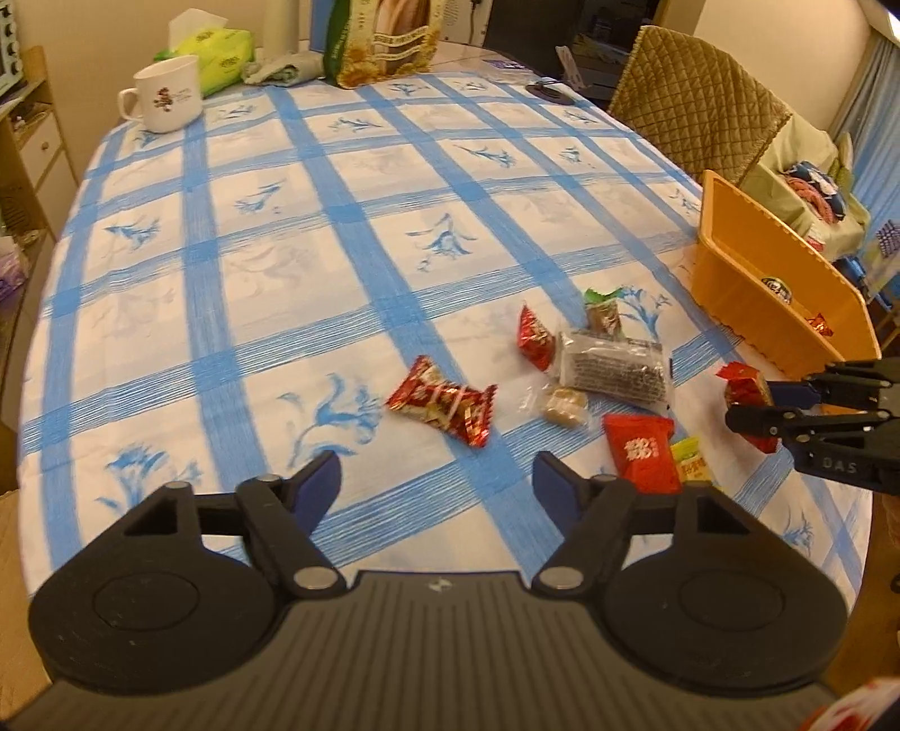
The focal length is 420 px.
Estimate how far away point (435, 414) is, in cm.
21.4
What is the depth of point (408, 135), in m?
0.407
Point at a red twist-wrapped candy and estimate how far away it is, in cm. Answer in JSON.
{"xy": [442, 401], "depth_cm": 21.3}
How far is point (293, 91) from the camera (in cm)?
45.8
